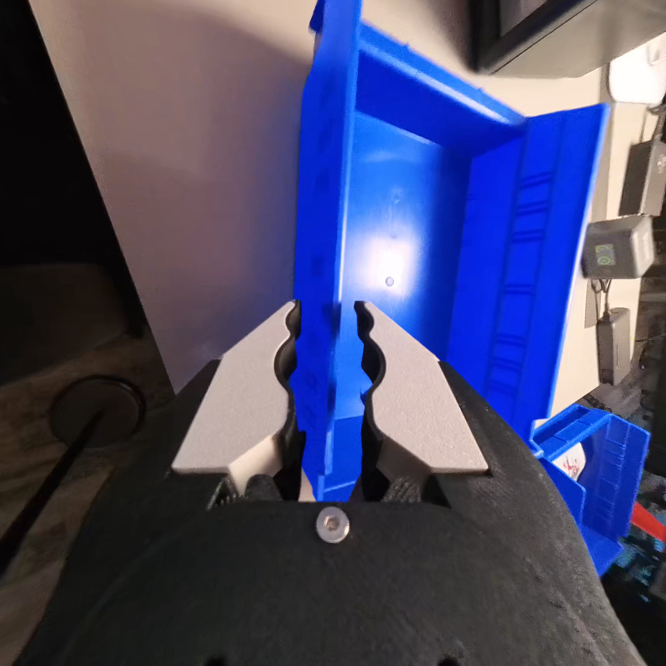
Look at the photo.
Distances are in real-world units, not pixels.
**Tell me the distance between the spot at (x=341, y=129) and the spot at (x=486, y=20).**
0.250 metres

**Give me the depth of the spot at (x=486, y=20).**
0.246 metres

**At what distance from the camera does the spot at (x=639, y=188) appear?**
0.415 metres

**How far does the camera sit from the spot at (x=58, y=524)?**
0.858 metres

